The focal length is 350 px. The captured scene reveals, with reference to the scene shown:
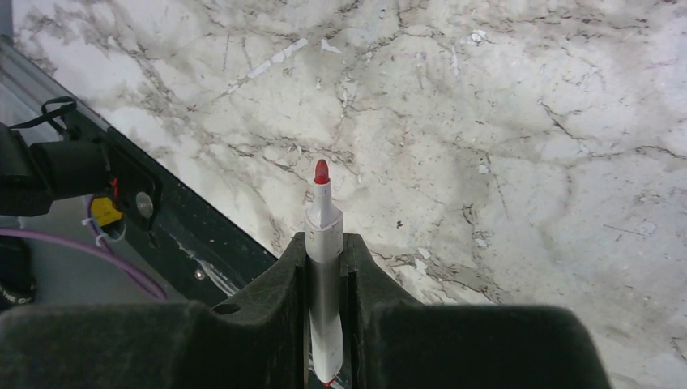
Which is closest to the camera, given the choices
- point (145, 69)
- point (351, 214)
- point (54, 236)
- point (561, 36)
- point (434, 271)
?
point (561, 36)

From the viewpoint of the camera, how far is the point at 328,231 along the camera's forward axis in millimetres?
112

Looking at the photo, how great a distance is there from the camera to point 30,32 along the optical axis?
1.470ft

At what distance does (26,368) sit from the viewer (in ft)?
0.10

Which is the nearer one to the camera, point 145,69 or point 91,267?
point 145,69

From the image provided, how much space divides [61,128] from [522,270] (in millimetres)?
533

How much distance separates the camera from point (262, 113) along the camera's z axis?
28.1 centimetres

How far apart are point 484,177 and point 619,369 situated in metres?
0.13

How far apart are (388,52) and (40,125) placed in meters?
0.49

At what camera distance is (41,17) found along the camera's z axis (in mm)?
426

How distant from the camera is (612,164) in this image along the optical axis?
6.84 inches

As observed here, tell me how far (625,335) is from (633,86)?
12.9 cm

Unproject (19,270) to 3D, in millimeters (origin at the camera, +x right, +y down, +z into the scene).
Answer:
(-573, 129, 609)

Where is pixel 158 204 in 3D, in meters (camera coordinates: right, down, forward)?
(-0.205, 0.008, 0.382)

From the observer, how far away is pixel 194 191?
348 mm

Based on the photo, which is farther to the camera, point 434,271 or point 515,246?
point 434,271

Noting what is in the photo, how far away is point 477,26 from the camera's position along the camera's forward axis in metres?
0.19
